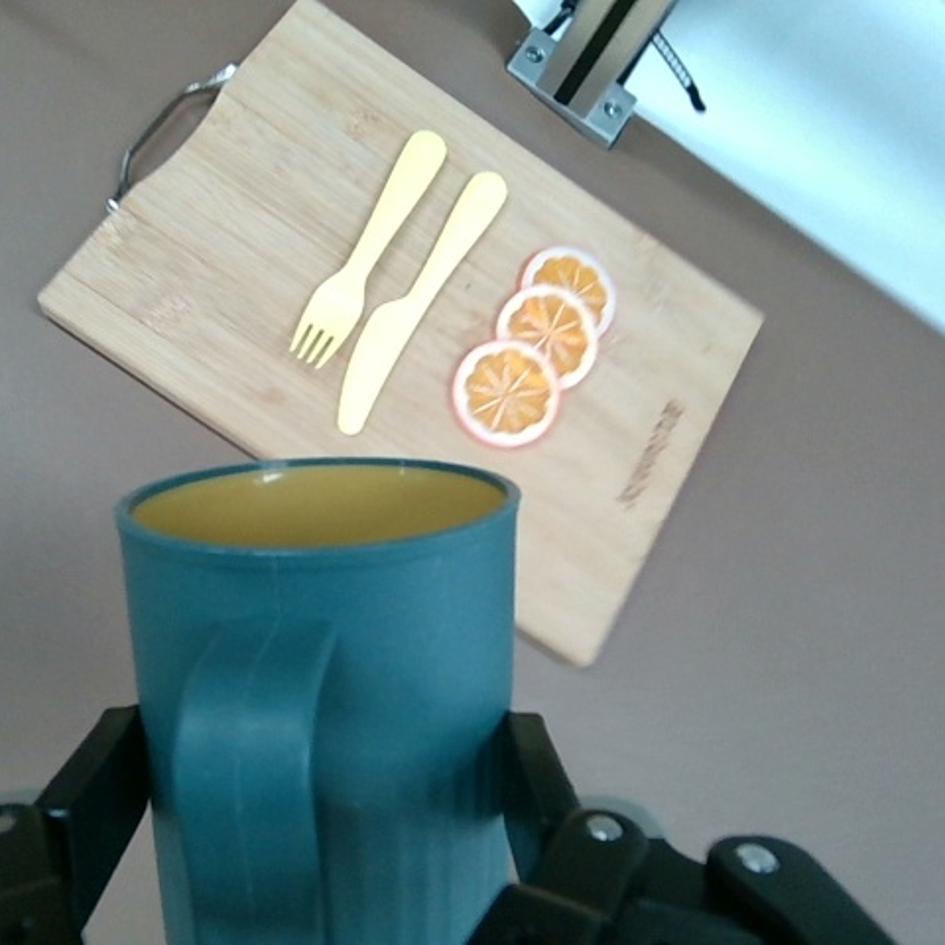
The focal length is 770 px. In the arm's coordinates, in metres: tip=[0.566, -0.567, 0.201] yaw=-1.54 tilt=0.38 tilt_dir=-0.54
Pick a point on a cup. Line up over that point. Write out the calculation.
Cup: at (321, 690)
Going straight down, the gripper lands at: (322, 769)
Offset right in the image ≈ -0.008 m
Offset up in the image ≈ 0.018 m
Image right, in the arm's axes = (cos(yaw), sin(yaw)) = (cos(-1.54), sin(-1.54)) = (0.031, -1.000)
Image up, in the arm's axes = (-sin(yaw), cos(yaw)) = (1.000, 0.031)
Move = offset right × image right + offset up × image up = -0.008 × (0.031, -1.000) + 0.018 × (1.000, 0.031) = (0.018, 0.009) m
Goal = tip + move = (0.566, -0.567) + (0.018, 0.009) = (0.584, -0.558) m
Length of the move = √(0.018² + 0.009²) = 0.02012 m
Lined up already (within 0.02 m)? 0.02012 ≥ 0.02, so no
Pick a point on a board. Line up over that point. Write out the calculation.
Board: at (227, 217)
Going straight down, the gripper lands at: (322, 769)
Offset right in the image ≈ -0.022 m
Offset up in the image ≈ 0.247 m
Image right, in the arm's axes = (cos(yaw), sin(yaw)) = (cos(-1.54), sin(-1.54)) = (0.031, -1.000)
Image up, in the arm's axes = (-sin(yaw), cos(yaw)) = (1.000, 0.031)
Move = offset right × image right + offset up × image up = -0.022 × (0.031, -1.000) + 0.247 × (1.000, 0.031) = (0.246, 0.030) m
Goal = tip + move = (0.566, -0.567) + (0.246, 0.030) = (0.812, -0.537) m
Length of the move = √(0.246² + 0.030²) = 0.248 m
Lined up already (within 0.02 m)? 0.248 ≥ 0.02, so no
